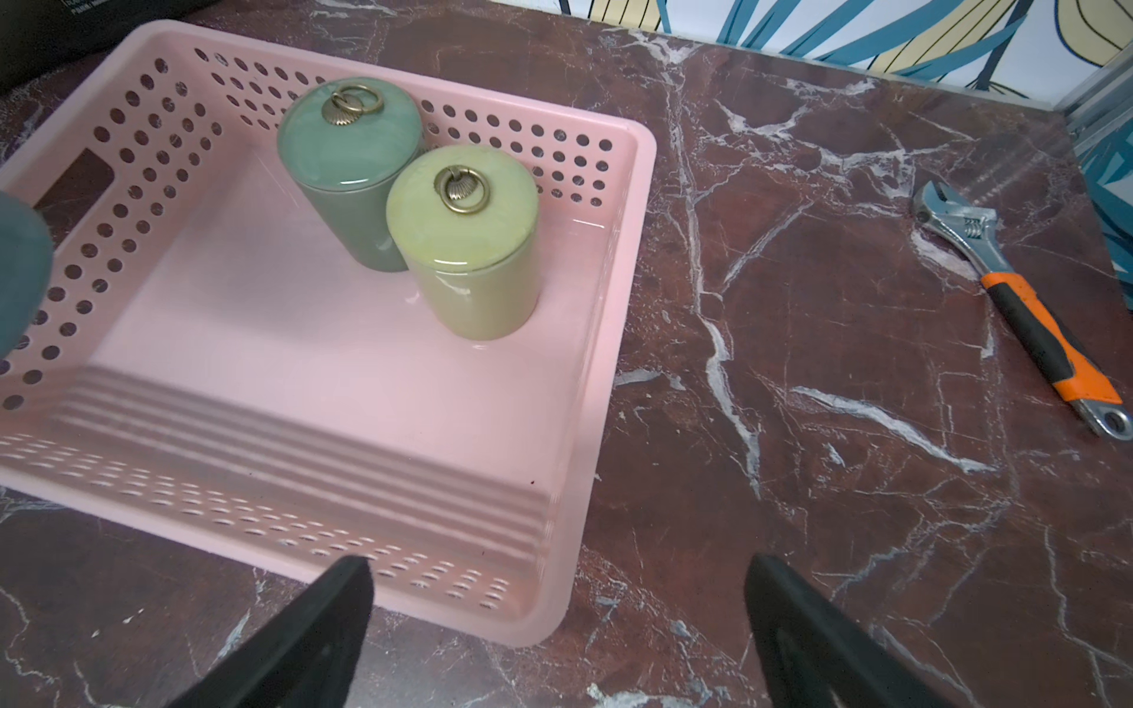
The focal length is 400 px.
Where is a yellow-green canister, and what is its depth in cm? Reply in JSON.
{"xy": [465, 239], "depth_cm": 19.5}
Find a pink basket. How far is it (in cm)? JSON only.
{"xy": [305, 343], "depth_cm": 26.9}
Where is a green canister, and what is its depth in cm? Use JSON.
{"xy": [349, 164], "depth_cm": 21.5}
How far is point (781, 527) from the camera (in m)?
0.240
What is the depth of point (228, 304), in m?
0.277
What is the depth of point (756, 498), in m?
0.245
